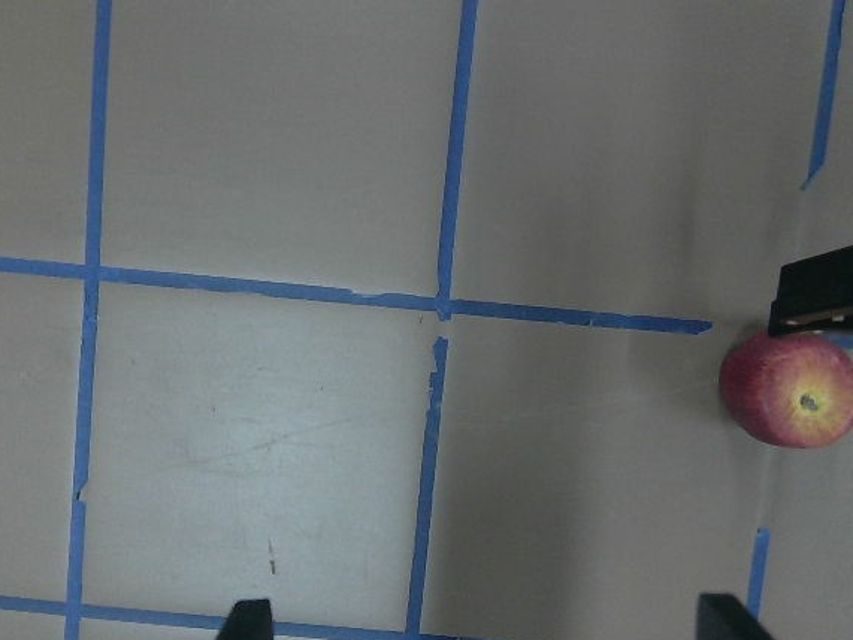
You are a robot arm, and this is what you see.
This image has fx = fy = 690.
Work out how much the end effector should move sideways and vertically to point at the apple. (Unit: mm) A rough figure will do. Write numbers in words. Right by two hundred two millimetres and up by twelve millimetres.
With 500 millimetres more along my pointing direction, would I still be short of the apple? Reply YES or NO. NO.
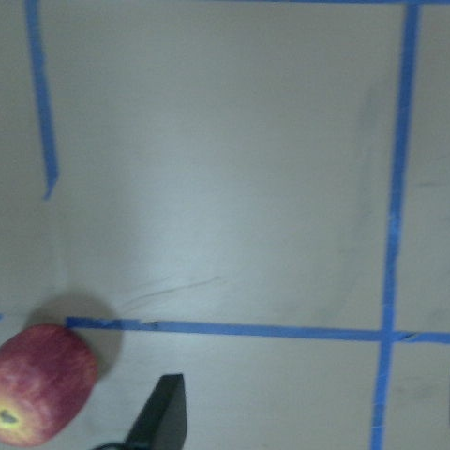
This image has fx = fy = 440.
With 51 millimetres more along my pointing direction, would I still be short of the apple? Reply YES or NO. YES.
